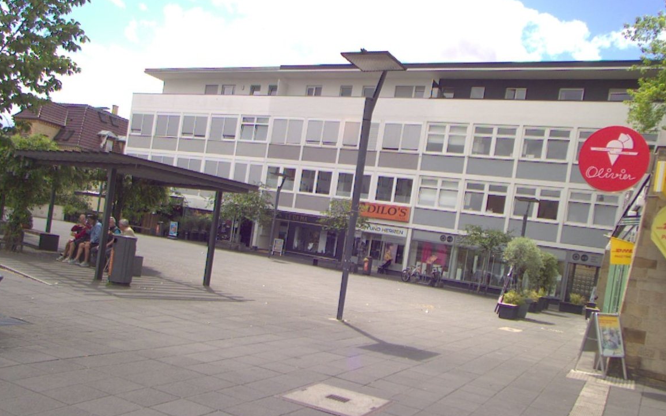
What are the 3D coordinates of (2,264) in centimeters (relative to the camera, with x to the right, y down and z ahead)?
(-734, 121, 1250)

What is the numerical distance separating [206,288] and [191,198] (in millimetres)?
32518

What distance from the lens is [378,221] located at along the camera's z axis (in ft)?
124

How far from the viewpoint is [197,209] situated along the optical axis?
1670 inches

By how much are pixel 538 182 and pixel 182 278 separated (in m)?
24.1

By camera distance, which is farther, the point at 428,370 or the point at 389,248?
the point at 389,248

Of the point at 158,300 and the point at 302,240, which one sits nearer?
the point at 158,300

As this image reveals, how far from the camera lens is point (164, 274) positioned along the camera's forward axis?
15.8 meters

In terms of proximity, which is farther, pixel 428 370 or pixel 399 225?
pixel 399 225

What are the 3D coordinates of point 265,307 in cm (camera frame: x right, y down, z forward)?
(-143, 202, 1182)

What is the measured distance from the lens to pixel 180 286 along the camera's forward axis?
13469 mm

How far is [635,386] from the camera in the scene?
7.90 m

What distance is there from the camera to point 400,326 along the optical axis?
11.9m

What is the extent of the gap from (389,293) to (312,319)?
11.2 metres

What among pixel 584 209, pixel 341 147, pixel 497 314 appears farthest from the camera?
pixel 341 147

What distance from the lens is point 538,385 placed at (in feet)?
23.6

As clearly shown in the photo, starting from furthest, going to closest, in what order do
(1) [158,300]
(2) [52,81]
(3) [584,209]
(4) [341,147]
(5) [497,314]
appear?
(4) [341,147] → (3) [584,209] → (5) [497,314] → (1) [158,300] → (2) [52,81]

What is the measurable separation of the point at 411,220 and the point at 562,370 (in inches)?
1103

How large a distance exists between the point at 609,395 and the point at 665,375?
1.79 meters

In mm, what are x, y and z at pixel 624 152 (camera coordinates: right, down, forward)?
(4538, -818, 9012)

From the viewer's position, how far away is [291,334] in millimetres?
8861

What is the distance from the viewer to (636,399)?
7.02 meters

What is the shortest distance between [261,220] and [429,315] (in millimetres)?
23607
